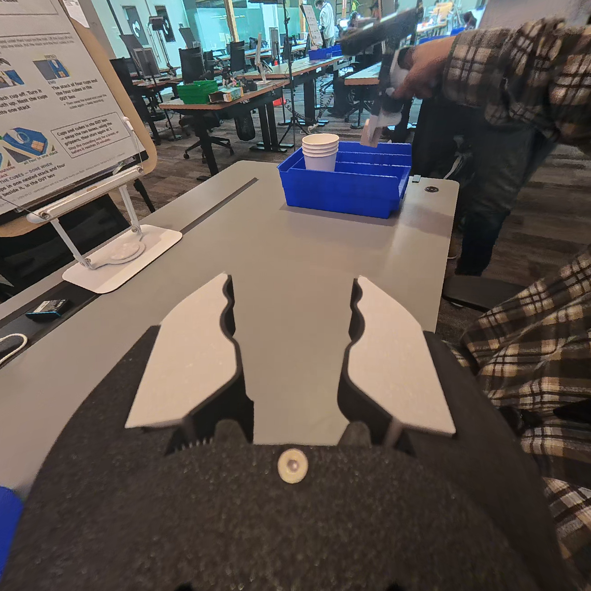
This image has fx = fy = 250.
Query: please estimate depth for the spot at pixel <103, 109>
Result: 44.5 cm.
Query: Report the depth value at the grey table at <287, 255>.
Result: 52.1 cm.
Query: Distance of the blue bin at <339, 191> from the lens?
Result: 57.7 cm.
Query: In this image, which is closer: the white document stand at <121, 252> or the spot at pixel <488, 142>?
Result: The white document stand at <121, 252>.
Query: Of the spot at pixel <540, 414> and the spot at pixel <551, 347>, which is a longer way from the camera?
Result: The spot at pixel <551, 347>.
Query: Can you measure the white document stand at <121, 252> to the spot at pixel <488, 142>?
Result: 123.0 cm.
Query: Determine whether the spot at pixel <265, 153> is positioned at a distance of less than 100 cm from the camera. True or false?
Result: False.
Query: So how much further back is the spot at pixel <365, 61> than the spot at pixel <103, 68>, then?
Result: 282.9 cm.
